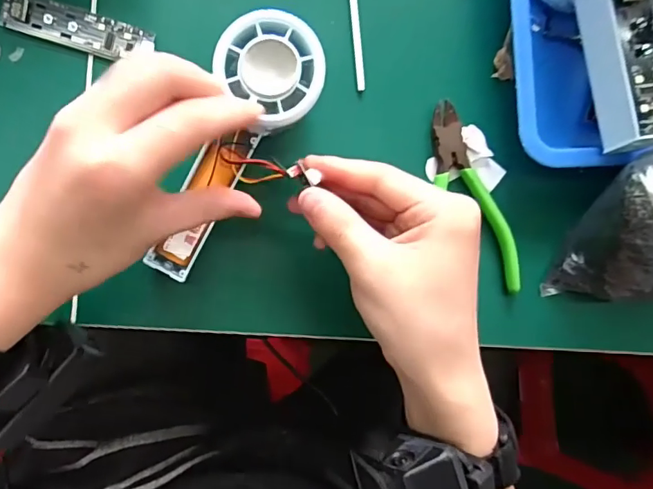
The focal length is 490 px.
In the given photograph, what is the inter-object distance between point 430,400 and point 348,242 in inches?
3.52

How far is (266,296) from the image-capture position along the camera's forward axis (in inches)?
11.85

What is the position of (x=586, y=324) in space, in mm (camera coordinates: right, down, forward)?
(169, 53, 352)

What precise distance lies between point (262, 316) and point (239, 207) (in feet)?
0.281

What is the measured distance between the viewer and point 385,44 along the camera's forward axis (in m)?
0.325

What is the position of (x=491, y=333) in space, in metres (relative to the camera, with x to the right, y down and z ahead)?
(0.106, 0.059, 0.343)

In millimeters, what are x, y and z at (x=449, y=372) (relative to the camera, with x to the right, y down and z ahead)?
(58, 62, 250)

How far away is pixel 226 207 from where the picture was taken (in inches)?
9.40

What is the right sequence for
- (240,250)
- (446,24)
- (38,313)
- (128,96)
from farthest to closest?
(446,24)
(240,250)
(38,313)
(128,96)

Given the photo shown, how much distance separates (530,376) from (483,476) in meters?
0.845

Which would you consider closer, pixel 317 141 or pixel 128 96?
pixel 128 96

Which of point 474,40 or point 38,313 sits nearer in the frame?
point 38,313

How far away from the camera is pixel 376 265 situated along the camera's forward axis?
24.5cm

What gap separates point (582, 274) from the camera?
0.328 metres

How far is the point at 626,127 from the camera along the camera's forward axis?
297mm

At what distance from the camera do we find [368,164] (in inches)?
10.15

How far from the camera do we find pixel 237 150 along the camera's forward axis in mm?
272

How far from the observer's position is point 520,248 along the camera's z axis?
1.128 ft

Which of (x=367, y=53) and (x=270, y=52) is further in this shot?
(x=367, y=53)

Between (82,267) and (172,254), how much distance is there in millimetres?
63

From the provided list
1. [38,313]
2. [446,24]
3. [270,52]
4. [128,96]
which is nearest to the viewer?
[128,96]

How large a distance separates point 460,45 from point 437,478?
26.0 cm

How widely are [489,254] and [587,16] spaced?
150 mm
